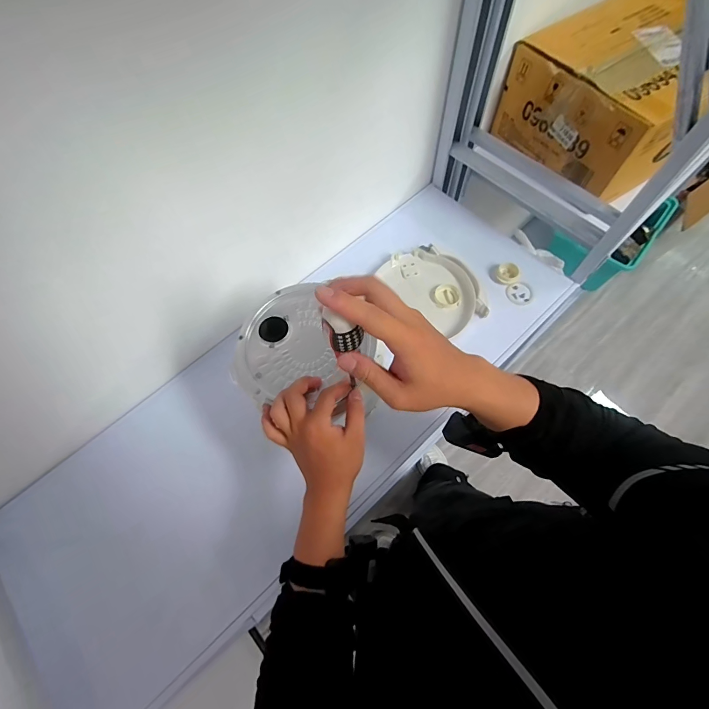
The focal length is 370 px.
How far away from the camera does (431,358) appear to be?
309 millimetres

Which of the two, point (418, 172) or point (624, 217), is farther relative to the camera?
point (418, 172)

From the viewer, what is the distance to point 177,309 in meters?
0.689

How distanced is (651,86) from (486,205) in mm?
903

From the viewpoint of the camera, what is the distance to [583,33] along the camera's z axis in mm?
787

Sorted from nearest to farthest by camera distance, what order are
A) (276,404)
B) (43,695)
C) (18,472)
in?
(276,404), (43,695), (18,472)

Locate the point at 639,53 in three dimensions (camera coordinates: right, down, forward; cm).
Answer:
(57.5, -60.7, 73.9)

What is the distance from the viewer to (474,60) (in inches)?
25.41

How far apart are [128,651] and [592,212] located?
1.129 meters

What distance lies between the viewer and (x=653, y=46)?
0.779 m

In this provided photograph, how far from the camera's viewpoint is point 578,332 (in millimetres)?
1876

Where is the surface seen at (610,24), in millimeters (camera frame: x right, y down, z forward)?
(523, -676, 749)

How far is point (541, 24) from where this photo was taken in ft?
2.692

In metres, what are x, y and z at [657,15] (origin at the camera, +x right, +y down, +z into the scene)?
(0.670, -0.750, 0.809)

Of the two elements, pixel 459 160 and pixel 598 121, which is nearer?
pixel 598 121

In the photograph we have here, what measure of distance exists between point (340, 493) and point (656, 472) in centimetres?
30.3

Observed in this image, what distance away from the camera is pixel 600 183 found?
766 mm

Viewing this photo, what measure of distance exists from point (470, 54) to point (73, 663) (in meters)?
1.188

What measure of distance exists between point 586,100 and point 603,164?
0.124 m

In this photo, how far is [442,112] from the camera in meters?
0.728

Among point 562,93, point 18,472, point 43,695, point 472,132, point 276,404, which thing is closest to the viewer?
point 276,404

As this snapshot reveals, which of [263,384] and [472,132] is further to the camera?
[472,132]

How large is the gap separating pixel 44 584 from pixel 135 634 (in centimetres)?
16.8
